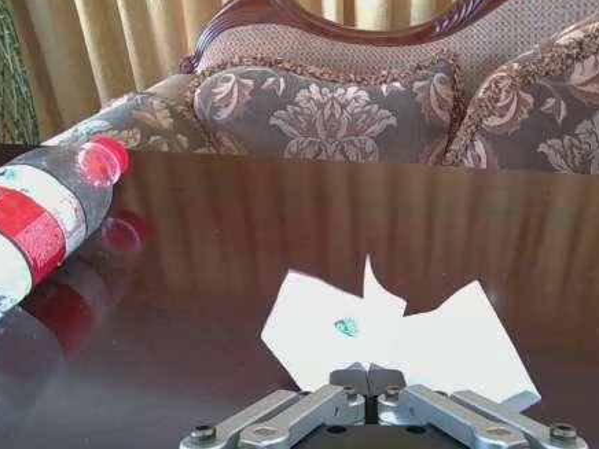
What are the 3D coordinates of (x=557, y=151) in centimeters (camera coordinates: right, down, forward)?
(58.5, -16.6, 118.8)

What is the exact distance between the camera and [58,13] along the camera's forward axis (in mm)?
2377

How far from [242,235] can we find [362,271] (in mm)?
89

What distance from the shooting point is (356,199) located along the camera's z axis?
0.388 metres

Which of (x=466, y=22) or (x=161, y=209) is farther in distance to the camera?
(x=466, y=22)

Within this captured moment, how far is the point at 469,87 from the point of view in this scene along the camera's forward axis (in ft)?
4.592

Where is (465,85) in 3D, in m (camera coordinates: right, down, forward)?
(0.430, -0.359, 1.381)

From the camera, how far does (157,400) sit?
0.230 metres

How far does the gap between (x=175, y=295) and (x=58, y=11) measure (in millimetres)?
2463

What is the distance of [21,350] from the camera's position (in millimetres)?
269

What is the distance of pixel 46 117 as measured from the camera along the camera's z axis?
2653 mm

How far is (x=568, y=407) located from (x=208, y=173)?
330mm

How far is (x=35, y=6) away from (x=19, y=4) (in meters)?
0.073

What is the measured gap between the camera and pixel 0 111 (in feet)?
6.116

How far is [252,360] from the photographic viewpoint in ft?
0.808

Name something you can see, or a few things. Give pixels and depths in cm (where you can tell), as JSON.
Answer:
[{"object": "bottle", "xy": [2, 243], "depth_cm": 27.8}, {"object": "paper", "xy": [400, 328]}]

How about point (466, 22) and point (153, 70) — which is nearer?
point (466, 22)

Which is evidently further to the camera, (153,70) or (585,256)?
(153,70)
